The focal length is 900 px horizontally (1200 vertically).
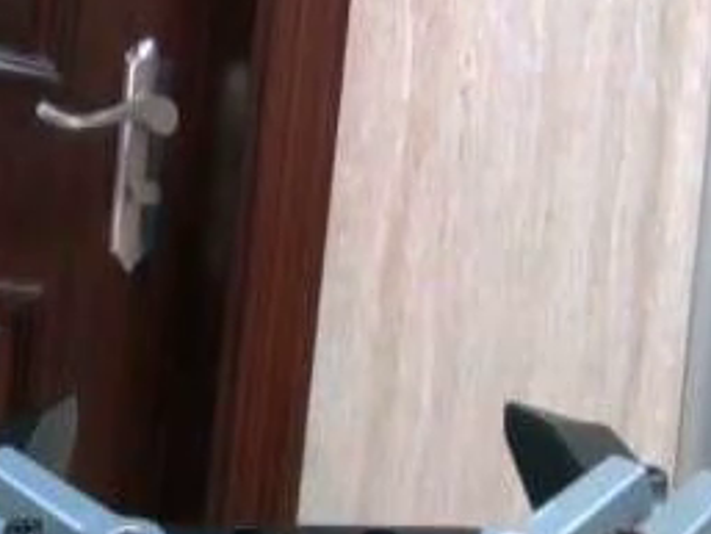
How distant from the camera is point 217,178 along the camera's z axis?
70.8 cm

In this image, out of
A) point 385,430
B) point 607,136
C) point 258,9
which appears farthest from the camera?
point 607,136

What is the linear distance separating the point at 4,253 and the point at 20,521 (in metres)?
0.575

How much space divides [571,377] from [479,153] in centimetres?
19.7

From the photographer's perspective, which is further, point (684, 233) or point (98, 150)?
point (684, 233)

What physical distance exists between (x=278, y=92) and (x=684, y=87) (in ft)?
1.592

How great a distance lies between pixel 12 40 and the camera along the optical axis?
25.74 inches

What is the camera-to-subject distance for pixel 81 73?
68.7cm

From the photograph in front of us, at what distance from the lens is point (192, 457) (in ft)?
2.325

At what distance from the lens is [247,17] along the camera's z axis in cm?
69.1

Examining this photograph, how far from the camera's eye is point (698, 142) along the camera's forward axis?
97.2cm

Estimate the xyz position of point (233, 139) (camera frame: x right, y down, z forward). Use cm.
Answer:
(-9.6, -7.4, 69.1)

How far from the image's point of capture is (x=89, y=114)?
0.665 m

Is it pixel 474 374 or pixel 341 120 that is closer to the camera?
pixel 341 120

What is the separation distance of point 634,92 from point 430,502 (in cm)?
36.5

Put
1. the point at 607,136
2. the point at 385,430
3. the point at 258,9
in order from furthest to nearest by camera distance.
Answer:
the point at 607,136
the point at 385,430
the point at 258,9

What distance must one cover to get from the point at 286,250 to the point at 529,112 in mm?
278

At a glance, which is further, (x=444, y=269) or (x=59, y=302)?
(x=444, y=269)

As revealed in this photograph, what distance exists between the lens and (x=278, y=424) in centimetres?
69.3

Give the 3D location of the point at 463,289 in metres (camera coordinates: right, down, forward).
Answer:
(0.091, 0.012, 0.810)

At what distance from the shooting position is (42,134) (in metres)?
0.675

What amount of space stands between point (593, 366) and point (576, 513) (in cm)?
78.5

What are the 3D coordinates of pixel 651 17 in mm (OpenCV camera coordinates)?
(290, -187, 918)
